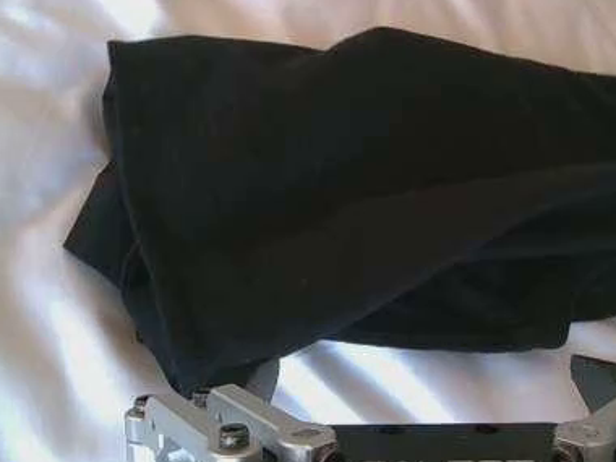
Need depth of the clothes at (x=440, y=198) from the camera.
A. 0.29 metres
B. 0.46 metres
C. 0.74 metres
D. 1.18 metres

A

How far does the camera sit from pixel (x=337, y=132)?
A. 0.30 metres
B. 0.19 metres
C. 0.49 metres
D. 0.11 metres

A

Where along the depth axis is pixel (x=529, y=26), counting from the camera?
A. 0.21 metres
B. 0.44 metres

B

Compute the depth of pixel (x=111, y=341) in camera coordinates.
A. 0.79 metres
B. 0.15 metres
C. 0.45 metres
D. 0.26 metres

D

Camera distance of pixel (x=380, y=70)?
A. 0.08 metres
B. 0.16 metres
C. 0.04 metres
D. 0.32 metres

D

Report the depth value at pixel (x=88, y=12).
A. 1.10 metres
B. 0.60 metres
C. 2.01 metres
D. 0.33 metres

D

